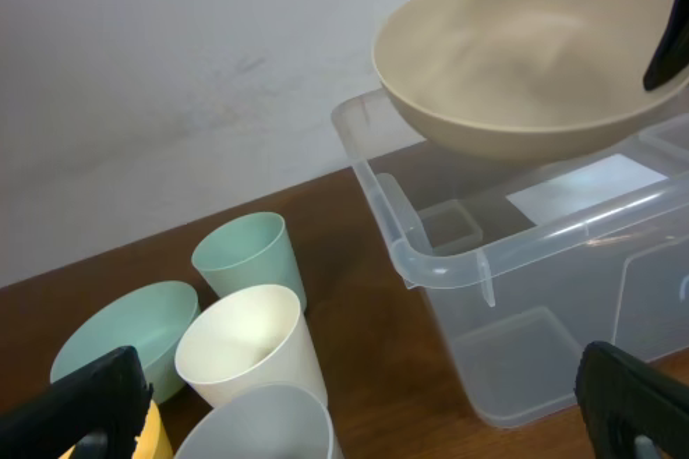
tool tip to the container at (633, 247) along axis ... 10.9 centimetres.
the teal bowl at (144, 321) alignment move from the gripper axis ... 20.5 centimetres left; 20.3 centimetres down.
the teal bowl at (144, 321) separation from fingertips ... 38.5 centimetres.
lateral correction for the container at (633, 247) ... Right.
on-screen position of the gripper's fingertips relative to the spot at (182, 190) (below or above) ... Below.
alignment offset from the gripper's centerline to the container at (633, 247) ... 12.4 centimetres right; 3.6 centimetres down.
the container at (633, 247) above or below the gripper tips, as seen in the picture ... Above.
